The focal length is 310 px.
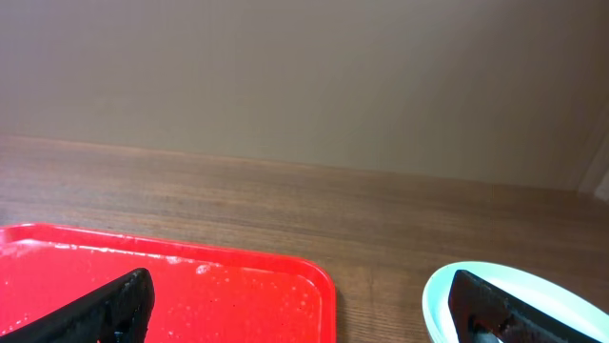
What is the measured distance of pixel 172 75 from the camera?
23.15 inches

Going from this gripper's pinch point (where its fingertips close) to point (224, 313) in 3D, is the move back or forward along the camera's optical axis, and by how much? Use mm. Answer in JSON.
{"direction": "forward", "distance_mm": 201}

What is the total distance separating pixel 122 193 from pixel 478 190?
2.073 feet

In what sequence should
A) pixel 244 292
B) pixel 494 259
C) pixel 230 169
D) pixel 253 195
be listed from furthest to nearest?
pixel 230 169 > pixel 253 195 > pixel 494 259 > pixel 244 292

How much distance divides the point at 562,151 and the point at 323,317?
1.955ft

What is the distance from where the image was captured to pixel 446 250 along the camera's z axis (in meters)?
0.417

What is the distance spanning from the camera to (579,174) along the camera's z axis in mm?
610

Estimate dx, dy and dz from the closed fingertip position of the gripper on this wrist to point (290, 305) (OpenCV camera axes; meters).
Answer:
(-0.011, 0.102, 0.217)

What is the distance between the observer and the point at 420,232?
45.2 centimetres

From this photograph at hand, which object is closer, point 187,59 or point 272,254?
point 272,254

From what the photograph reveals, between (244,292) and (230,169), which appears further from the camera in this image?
(230,169)

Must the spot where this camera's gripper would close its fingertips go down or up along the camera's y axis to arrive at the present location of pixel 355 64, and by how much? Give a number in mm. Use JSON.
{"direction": "up", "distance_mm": 226}

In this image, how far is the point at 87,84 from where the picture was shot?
1.991ft

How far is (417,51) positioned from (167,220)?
0.491 meters

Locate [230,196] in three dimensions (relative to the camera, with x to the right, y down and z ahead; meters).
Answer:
(-0.115, 0.043, 0.503)

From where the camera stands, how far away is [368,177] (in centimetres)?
60.4

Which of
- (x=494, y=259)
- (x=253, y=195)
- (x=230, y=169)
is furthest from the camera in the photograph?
(x=230, y=169)

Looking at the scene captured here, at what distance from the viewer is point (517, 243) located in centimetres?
44.2

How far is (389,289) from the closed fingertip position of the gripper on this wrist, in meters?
0.288

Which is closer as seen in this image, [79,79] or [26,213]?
[26,213]

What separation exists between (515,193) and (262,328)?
0.547 meters

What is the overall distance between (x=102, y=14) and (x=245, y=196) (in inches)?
16.59

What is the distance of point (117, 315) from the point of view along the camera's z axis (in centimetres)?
7.7

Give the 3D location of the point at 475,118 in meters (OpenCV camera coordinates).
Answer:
(0.328, -0.098, 0.579)

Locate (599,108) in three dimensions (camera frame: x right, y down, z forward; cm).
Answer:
(54.0, -11.3, 55.6)

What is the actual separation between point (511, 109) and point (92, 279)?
696mm

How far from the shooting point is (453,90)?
56.1 cm
